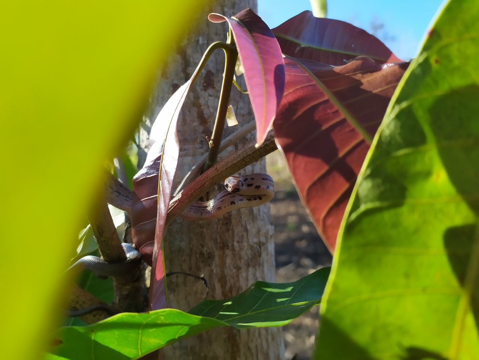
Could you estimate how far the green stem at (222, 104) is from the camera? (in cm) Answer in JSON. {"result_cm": 34.3}
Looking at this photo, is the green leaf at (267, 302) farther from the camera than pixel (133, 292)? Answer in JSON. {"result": false}
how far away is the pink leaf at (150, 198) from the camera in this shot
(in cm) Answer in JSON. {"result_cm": 33.2}
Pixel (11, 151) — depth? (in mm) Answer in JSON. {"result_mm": 127}
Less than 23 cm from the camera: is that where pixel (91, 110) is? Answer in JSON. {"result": true}
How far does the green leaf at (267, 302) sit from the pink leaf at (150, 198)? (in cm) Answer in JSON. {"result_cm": 11.1}
